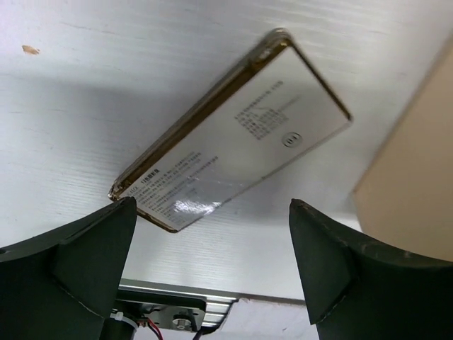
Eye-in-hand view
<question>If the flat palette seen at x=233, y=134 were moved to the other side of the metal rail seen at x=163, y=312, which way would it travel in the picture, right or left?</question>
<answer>Left.</answer>
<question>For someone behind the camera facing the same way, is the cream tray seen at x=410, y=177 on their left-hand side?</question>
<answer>No.</answer>
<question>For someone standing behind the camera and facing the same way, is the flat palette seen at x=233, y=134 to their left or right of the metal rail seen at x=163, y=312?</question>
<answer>Right.</answer>
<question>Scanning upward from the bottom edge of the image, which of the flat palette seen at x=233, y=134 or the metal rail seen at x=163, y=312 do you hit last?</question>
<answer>The flat palette.</answer>
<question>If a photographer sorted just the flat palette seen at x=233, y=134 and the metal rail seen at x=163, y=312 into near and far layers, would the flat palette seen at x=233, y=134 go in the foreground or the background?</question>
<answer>The foreground.</answer>
